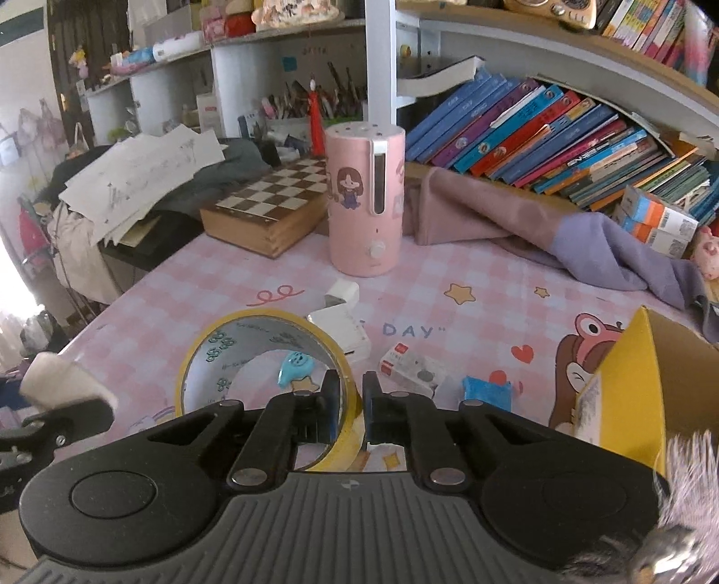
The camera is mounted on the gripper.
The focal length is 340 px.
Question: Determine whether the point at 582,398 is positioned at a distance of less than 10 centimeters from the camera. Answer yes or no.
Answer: no

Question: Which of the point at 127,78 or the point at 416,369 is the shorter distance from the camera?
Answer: point at 416,369

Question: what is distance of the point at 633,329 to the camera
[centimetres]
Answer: 17.7

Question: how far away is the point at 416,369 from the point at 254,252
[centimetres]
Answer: 27.4

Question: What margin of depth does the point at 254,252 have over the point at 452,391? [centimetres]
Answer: 16.1

